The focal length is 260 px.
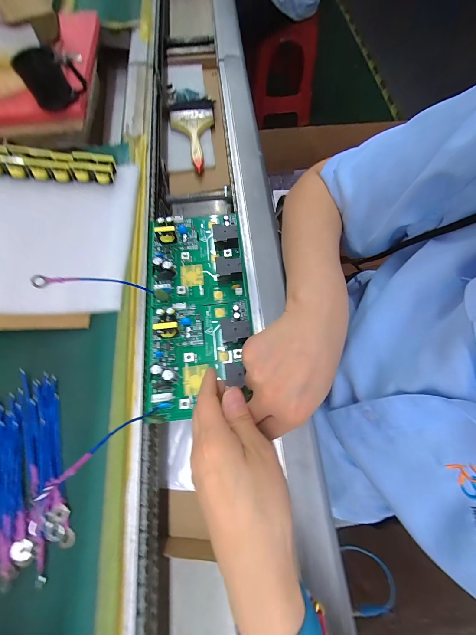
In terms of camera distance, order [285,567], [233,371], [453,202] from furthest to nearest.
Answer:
[233,371] > [453,202] > [285,567]

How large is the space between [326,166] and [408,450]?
28.1 centimetres

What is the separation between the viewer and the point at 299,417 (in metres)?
0.193

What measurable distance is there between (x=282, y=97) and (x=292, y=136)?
4.601 feet

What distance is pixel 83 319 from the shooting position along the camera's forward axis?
11.42 inches

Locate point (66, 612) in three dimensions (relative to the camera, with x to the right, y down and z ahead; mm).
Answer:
(-138, 237, 208)

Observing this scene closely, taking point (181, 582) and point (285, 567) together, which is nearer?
point (285, 567)

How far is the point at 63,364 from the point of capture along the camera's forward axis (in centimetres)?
28.2

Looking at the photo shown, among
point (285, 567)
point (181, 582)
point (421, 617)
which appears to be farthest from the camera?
point (421, 617)

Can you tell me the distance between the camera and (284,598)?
0.137m

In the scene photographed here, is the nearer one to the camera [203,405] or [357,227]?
[203,405]

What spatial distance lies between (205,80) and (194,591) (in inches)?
39.05

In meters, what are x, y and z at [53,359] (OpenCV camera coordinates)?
(-0.201, 0.046, 0.281)

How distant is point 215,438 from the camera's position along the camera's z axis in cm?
17.7

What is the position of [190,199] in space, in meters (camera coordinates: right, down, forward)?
(-0.085, -0.214, 0.468)

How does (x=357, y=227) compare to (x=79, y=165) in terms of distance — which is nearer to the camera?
(x=357, y=227)

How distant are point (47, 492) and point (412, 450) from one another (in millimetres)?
316

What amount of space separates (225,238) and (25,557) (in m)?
0.356

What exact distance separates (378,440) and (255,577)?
5.66 inches

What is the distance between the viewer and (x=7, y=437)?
255 mm

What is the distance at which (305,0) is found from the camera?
3.841ft

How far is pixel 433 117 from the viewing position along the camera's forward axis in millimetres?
188

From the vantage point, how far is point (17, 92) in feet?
1.337
